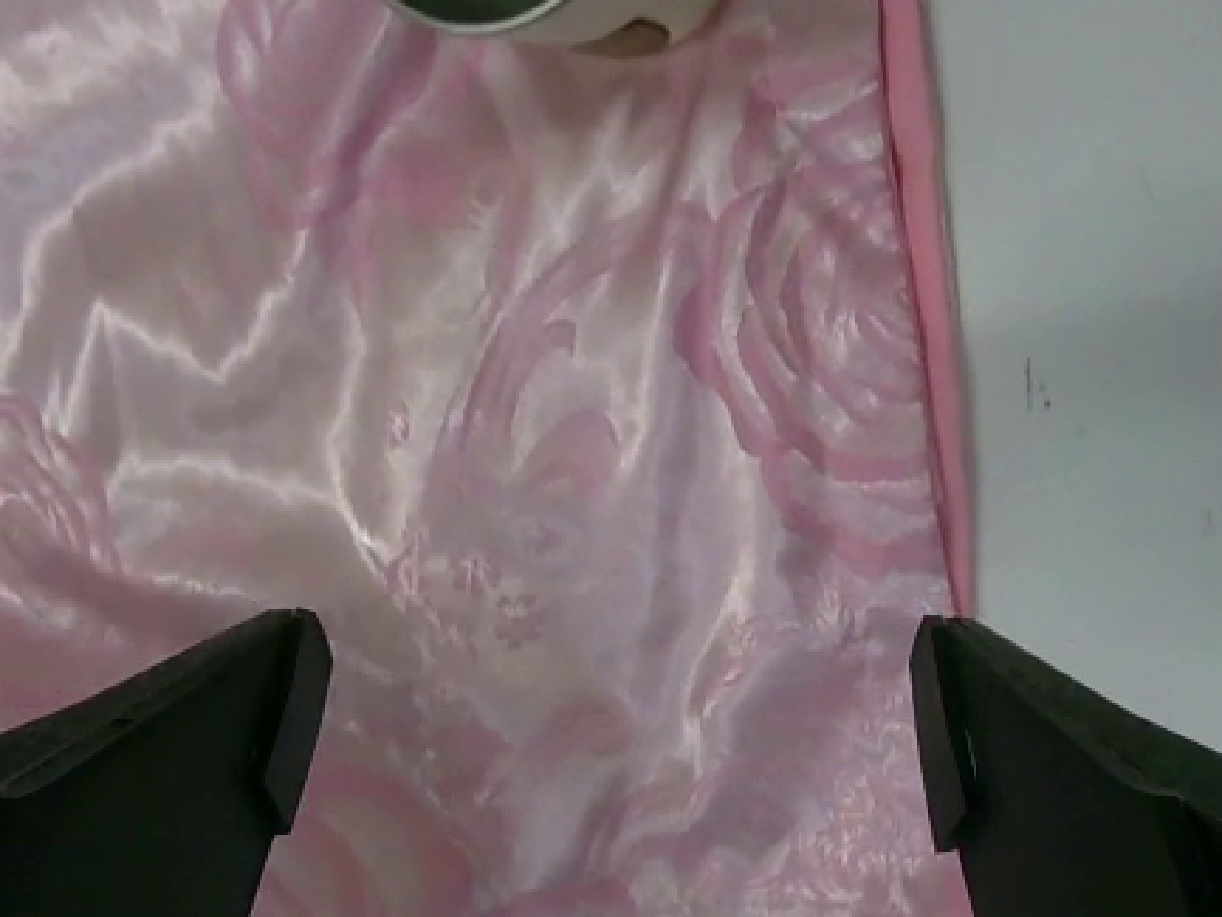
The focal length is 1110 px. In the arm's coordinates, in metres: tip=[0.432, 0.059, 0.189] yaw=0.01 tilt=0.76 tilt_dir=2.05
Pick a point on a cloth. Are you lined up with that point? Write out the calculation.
Cloth: at (184, 292)
Where the gripper would land if it went straight down: (877, 458)
Gap right in the image ~ -0.234 m
Gap up in the image ~ 0.040 m
Image right, in the arm's axes = (cos(yaw), sin(yaw)) = (cos(0.01), sin(0.01)) = (1.000, 0.010)
Image up, in the arm's axes = (-sin(yaw), cos(yaw)) = (-0.010, 1.000)
Move = gap right * image right + gap up * image up = -0.234 * (1.000, 0.010) + 0.040 * (-0.010, 1.000) = (-0.234, 0.038) m
Goal = tip + move = (0.432, 0.059) + (-0.234, 0.038) = (0.198, 0.097) m
Length of the move = sqrt((-0.234)**2 + 0.038**2) = 0.237 m
Lined up (within 0.02 m)? 0.237 >= 0.02, so no
